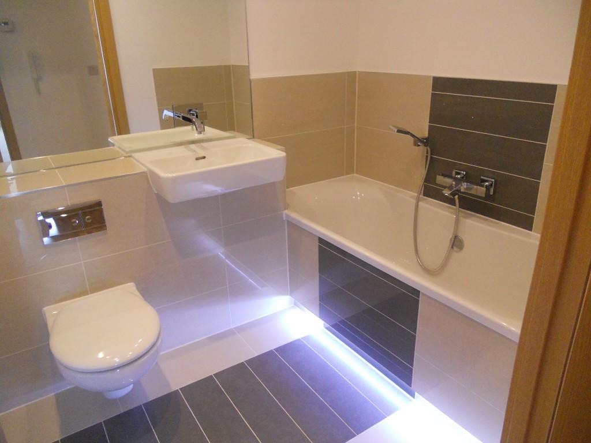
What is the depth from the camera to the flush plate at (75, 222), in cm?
173.7
